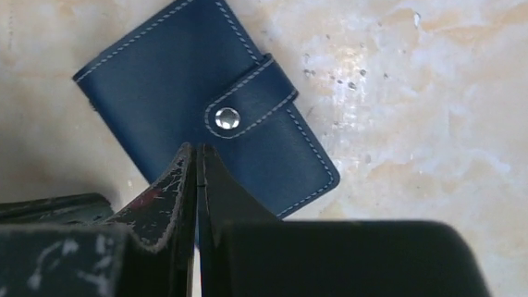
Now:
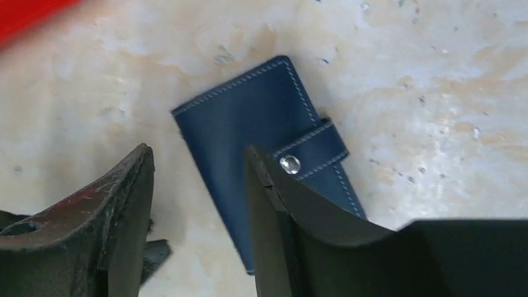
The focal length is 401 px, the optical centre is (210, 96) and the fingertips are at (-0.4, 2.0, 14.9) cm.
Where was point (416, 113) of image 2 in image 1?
[349, 6]
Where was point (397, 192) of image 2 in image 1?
[339, 103]
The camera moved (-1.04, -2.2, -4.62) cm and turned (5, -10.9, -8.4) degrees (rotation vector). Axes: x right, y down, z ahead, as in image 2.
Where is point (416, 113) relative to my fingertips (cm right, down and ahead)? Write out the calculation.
Same point in image 1: (349, 6)
Lens distortion: small
Without the rotation = (349, 6) rotated by (-5, 10.9, 8.4) degrees = (449, 64)
Shift in y = 64 - 113 = -49 px
Pixels from centre = 64 - 96 = -32 px
Depth = (focal length * move down - pixels from centre * move ahead) / shift = (401 * (-2.2) - (-32) * (-4.62)) / (-49) = (-882.2 - 147.84) / (-49) = -1030.04 / (-49) = 21.0 cm
Right of the camera = (x - centre x) * depth / focal length = (416 - 210) * 21.0 / 401 = 10.8 cm
Down from the camera = (y - centre y) * depth / focal length = (113 - 96) * 21.0 / 401 = 0.9 cm
From the fingertips = (right, down, depth) - fingertips = (10.8, 0.9, 21.0) - (-0.4, 2.0, 14.9) = (11.2, -1.1, 6.1) cm
Between the fingers? no
